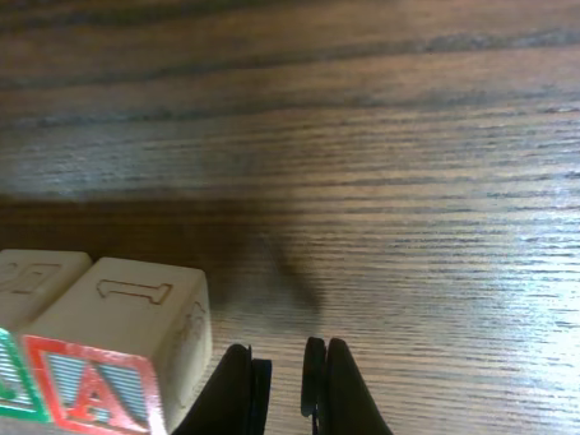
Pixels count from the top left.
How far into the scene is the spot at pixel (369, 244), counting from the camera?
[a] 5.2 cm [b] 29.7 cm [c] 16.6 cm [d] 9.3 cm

d

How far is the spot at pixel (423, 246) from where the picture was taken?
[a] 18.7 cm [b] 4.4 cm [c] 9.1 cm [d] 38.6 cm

c

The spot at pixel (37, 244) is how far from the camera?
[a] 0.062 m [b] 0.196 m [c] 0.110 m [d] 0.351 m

c

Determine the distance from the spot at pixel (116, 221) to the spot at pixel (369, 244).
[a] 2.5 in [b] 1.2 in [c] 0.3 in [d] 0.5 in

a

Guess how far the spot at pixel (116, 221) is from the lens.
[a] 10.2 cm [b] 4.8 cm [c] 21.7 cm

a

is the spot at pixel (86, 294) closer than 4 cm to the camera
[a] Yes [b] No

b

